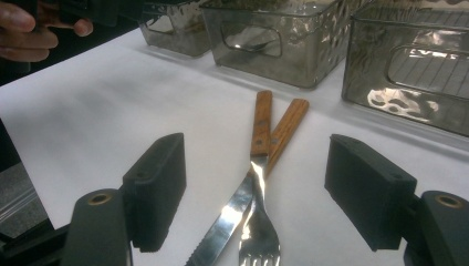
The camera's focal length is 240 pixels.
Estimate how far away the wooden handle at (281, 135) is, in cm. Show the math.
Actual span ≈ 1.6 cm
Endpoints: (273, 130), (289, 140)
Span in the image = sqrt((289 - 273)^2 + (140 - 130)^2) = 19 px
Distance from the camera = focal length * actual span / span in the image = 240 * 1.6 / 19 = 20.2 cm
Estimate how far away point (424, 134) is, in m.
0.186
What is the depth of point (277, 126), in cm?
21.0
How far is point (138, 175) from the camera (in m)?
0.069
